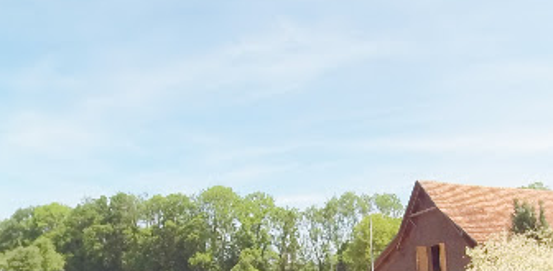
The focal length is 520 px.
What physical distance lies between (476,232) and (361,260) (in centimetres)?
3700

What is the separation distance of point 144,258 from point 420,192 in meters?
60.9

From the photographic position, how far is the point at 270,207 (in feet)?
256

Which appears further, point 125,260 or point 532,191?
point 125,260

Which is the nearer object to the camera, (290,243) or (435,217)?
(435,217)

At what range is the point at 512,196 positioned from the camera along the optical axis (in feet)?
93.2

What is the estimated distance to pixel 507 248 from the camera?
61.3ft

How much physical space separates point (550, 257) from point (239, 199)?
6500 cm

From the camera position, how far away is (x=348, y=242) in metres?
72.0

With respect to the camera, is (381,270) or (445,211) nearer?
(445,211)

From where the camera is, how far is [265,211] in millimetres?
77630

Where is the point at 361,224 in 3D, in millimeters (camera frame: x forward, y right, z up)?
(61986, 10423, -10800)

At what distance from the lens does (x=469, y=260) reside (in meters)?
23.3

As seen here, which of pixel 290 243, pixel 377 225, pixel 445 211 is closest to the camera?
pixel 445 211

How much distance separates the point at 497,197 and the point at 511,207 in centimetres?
128

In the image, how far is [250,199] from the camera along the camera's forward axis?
79.5 m

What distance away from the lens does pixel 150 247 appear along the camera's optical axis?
8173cm

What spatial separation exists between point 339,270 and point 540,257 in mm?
53874

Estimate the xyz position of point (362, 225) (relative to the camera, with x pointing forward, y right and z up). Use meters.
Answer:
(61.50, 10.54, -10.92)

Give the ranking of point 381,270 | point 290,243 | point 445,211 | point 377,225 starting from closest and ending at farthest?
1. point 445,211
2. point 381,270
3. point 377,225
4. point 290,243

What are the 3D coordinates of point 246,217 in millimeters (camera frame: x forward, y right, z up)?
(76633, -4083, -11994)

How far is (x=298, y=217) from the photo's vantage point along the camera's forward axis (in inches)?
3082

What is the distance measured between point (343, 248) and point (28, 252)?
1644 inches
